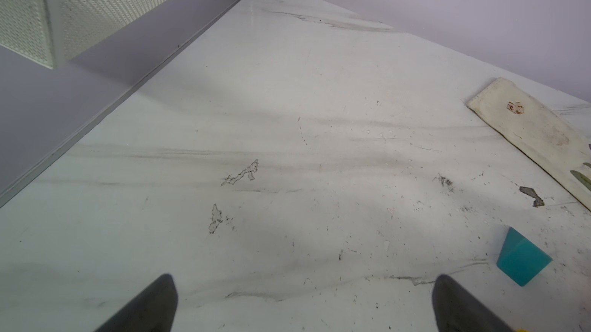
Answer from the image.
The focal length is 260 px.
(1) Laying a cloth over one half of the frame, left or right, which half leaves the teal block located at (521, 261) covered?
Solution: Right
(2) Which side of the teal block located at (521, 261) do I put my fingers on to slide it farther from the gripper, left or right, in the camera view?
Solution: Left
